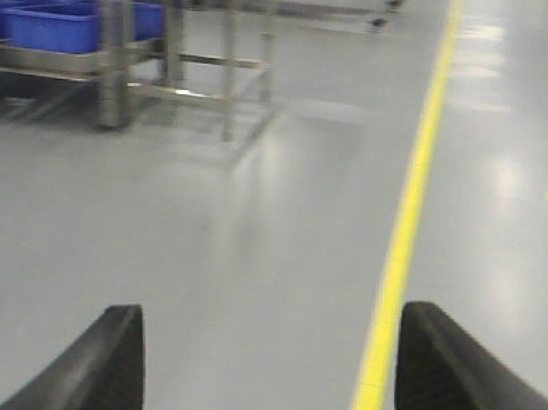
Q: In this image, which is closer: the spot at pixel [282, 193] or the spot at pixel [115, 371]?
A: The spot at pixel [115, 371].
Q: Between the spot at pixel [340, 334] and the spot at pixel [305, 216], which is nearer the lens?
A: The spot at pixel [340, 334].
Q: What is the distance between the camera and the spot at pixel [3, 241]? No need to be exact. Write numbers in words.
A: Two hundred fourteen centimetres.
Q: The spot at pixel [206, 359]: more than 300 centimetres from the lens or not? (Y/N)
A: N.
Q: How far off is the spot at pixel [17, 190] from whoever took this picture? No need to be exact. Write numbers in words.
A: Two hundred forty-six centimetres.
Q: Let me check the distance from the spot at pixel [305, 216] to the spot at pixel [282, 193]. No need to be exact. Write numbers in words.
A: Nineteen centimetres.
